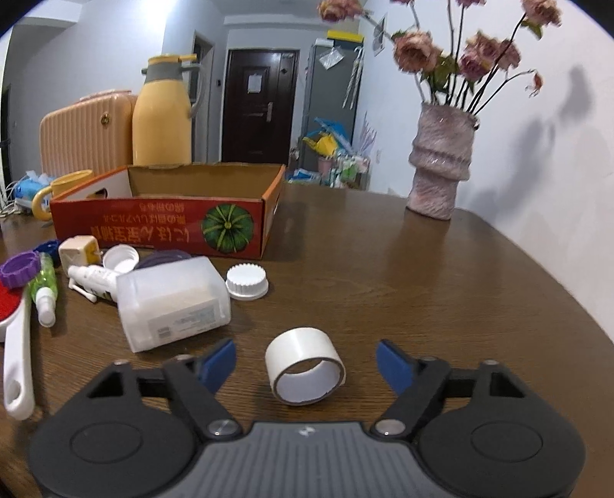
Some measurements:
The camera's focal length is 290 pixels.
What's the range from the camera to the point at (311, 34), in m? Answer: ~3.320 m
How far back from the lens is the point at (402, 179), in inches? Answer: ~52.0 in
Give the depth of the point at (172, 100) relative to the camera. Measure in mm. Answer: ~463 mm
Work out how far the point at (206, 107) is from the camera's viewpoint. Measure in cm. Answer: ~346.2 cm
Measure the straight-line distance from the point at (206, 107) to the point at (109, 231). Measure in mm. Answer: ~4180 mm
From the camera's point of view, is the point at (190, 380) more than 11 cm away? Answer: no
